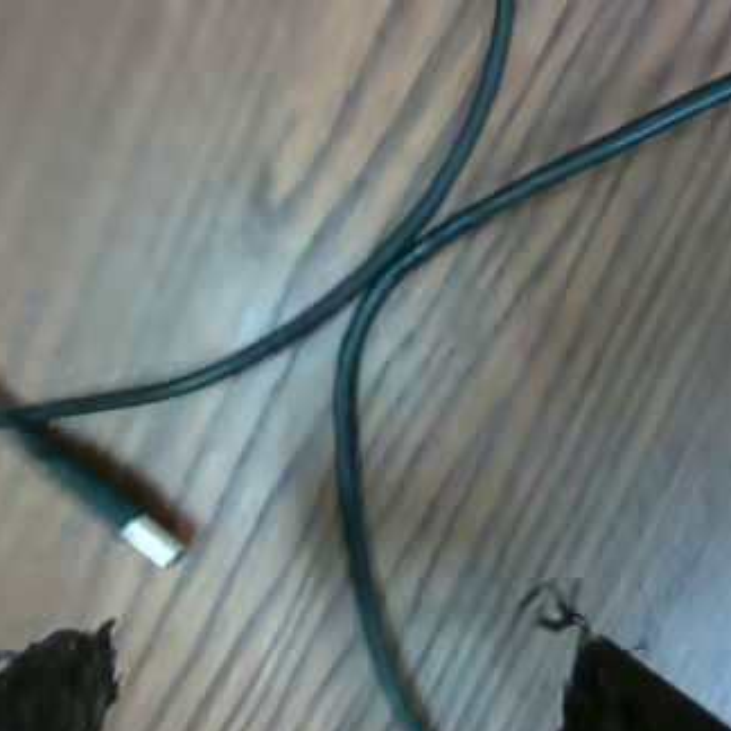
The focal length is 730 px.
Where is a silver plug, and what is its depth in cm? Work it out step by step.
Position in the image: (152, 542)
Opposite edges: (130, 523), (175, 560)
Apparent span = √((175 − 130)² + (560 − 523)²) = 58 px
True span ≈ 1.3 cm
Distance from the camera = focal length × true span ÷ apparent span = 730 × 1.3 ÷ 58 = 16.4 cm
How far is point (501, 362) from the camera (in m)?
0.161
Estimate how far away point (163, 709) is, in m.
0.182
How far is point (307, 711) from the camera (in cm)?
17.6
